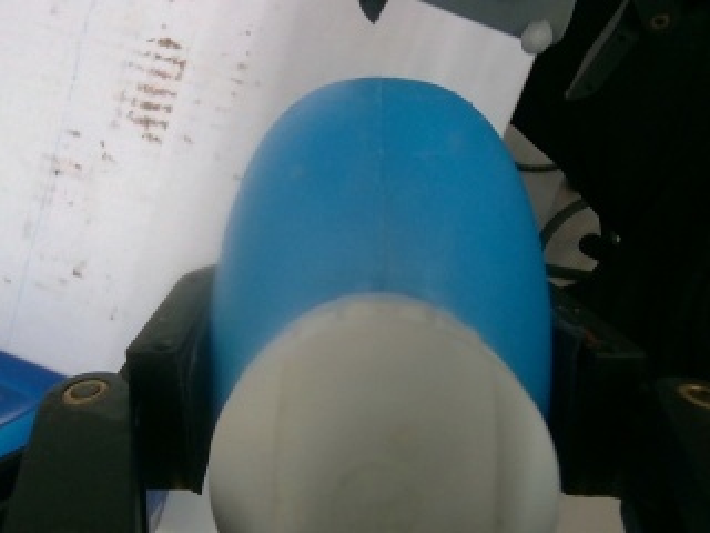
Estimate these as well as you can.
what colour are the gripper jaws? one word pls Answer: Black
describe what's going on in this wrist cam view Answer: A rounded bottle-like object with a pale cap-like end sits between the two gripper jaws, filling the middle of the view. Behind it is a light surface with brownish marks on the left, and a dark area with some cables on the right. Part of another object shows at the left edge.
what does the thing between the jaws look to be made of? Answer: It looks like it's made of plastic.
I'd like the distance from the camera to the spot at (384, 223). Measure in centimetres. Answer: In camera coordinates, the spot at (384, 223) has a depth of 6.4 centimeters.
